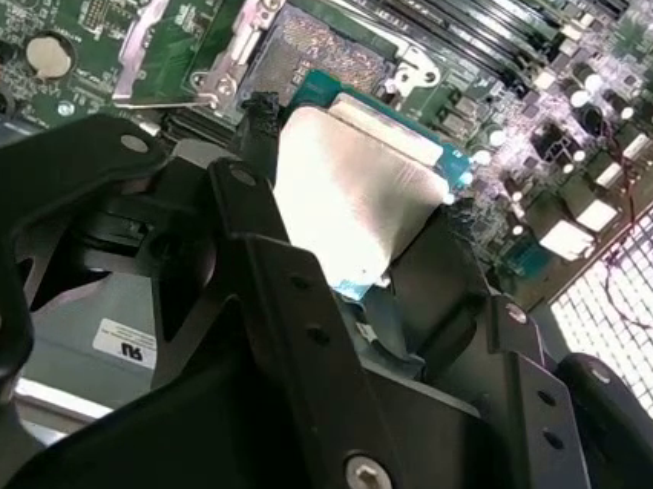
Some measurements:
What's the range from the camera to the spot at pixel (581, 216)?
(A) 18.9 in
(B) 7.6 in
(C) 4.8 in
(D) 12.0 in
D
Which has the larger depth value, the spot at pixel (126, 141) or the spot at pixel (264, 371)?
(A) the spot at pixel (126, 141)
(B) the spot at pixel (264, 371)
A
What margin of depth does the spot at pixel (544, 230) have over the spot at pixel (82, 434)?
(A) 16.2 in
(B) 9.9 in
B
